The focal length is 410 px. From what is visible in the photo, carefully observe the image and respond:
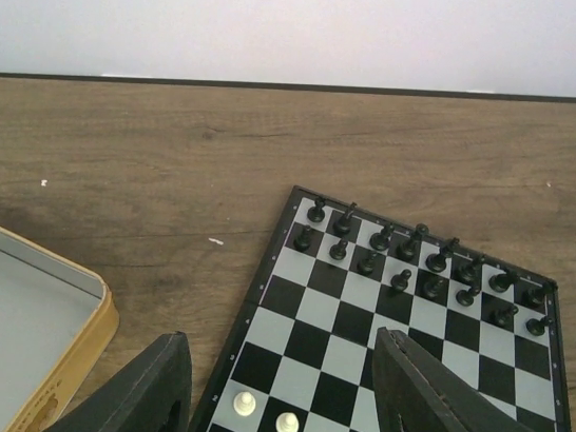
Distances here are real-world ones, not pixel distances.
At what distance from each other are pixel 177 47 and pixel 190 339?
0.37 meters

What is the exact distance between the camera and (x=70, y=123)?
455mm

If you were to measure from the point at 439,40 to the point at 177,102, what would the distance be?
36.7cm

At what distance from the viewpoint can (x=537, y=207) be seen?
500 millimetres

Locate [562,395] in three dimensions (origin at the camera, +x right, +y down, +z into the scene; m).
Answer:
(0.229, 0.150, 0.348)

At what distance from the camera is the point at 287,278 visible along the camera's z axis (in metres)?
0.37

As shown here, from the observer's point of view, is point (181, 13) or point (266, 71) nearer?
point (181, 13)

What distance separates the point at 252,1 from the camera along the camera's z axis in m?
0.48

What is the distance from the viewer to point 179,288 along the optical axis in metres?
0.36

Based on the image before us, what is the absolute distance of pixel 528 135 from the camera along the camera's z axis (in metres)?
0.58

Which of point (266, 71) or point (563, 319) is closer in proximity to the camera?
point (563, 319)

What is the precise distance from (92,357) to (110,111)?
0.29m

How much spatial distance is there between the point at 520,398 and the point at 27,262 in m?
0.42

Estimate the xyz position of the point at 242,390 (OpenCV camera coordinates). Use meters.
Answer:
(-0.034, 0.129, 0.307)

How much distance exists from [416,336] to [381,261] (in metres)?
0.07

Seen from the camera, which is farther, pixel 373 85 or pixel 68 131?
pixel 373 85

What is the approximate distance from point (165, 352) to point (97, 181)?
38.1 cm

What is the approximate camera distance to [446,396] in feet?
0.21

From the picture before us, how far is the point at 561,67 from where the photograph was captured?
2.107 feet

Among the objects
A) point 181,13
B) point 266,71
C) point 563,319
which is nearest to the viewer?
point 563,319

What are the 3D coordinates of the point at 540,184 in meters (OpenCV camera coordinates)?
(0.320, -0.040, 0.524)

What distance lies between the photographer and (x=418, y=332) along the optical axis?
35.8 centimetres

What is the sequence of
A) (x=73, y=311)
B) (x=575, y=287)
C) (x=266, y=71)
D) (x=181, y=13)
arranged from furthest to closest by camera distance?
1. (x=266, y=71)
2. (x=181, y=13)
3. (x=575, y=287)
4. (x=73, y=311)
